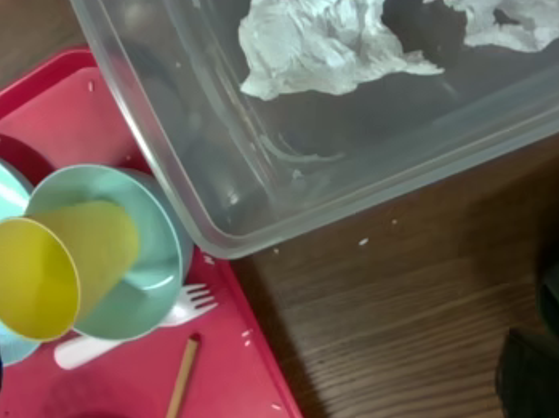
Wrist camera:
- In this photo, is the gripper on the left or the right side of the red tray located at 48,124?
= right
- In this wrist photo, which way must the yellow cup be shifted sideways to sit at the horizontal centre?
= right
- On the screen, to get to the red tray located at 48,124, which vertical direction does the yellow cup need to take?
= up
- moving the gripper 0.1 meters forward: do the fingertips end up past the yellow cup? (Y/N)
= N.
